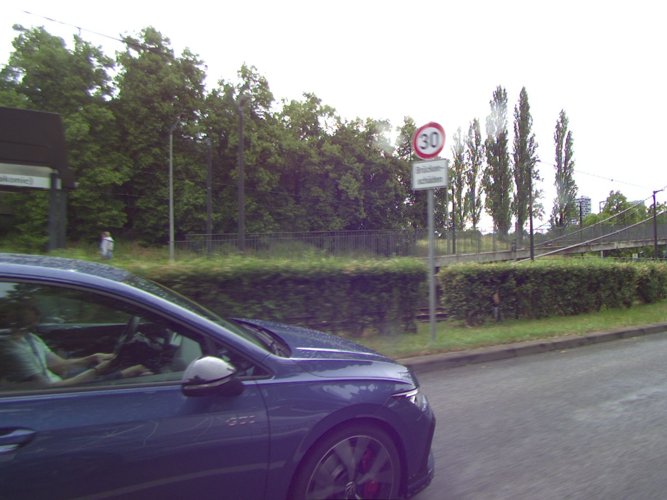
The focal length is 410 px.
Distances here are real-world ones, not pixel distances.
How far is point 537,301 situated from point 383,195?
3445 cm

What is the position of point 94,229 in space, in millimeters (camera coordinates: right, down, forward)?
(-17012, -1408, 30468)

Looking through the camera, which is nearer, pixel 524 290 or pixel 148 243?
pixel 524 290

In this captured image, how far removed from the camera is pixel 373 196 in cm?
4238

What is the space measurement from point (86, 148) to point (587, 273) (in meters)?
31.3

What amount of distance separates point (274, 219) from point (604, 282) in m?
30.6

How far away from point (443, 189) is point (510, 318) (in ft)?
13.8

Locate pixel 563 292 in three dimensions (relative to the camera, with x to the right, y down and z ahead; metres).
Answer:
(5.91, 1.05, 10.20)

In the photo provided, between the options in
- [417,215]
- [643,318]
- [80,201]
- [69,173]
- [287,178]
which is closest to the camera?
[643,318]

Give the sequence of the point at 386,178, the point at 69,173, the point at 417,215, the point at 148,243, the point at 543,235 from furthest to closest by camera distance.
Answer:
1. the point at 417,215
2. the point at 386,178
3. the point at 148,243
4. the point at 543,235
5. the point at 69,173

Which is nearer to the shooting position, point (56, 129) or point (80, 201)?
point (56, 129)

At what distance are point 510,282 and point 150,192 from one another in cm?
3044

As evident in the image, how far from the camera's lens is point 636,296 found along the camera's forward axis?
43.0 feet

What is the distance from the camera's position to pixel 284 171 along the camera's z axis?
44015mm

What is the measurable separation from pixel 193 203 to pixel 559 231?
2718 cm

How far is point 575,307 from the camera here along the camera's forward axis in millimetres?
10672

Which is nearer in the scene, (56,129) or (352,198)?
(56,129)

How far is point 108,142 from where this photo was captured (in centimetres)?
3205

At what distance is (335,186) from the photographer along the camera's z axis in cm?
4380

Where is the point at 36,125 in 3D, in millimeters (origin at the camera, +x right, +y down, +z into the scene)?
(-6548, -2639, 9506)

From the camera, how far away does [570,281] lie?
1025 centimetres

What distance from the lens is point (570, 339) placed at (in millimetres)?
6854

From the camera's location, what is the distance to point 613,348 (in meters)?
6.61
